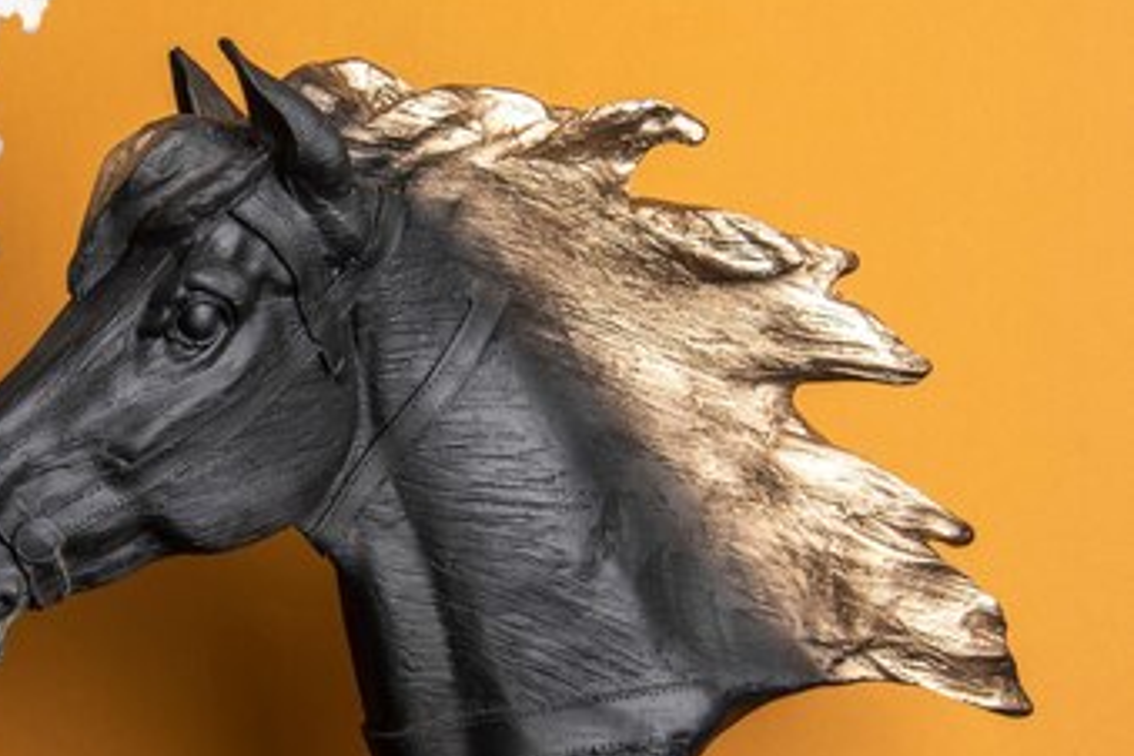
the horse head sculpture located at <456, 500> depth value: 115 cm.
